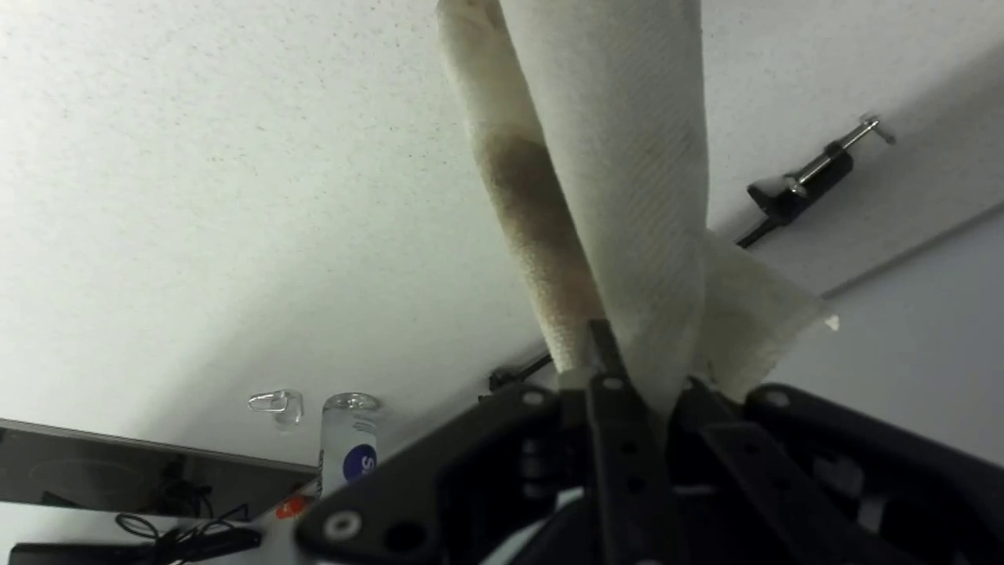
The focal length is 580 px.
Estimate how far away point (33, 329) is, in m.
0.581
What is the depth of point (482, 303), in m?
0.665
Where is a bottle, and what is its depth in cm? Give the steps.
Pixel: (349, 444)
Edge pixels: (320, 443), (375, 447)
Size in pixels = sqrt((375 - 320)**2 + (447 - 443)**2) = 55 px
Physical size ~ 7.1 cm
Depth = focal length * physical size / size in pixels = 580 * 7.1 / 55 = 74.9 cm
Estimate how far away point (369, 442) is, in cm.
75.9
